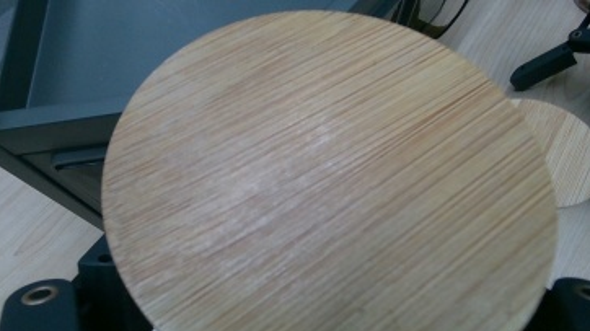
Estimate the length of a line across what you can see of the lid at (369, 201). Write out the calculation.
Actual span ≈ 7.4 cm
Endpoints: (103, 201), (554, 201)
Span in the image = 554 − 103 = 451 px
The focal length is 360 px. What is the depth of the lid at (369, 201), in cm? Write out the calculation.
Depth = focal length × actual span ÷ span in the image = 360 × 7.4 ÷ 451 = 5.9 cm
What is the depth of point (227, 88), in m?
0.067
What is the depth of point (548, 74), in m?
0.297
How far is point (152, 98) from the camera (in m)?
0.067
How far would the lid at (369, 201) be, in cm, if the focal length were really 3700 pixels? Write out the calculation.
Depth = focal length × actual span ÷ span in the image = 3700 × 7.4 ÷ 451 = 60.7 cm
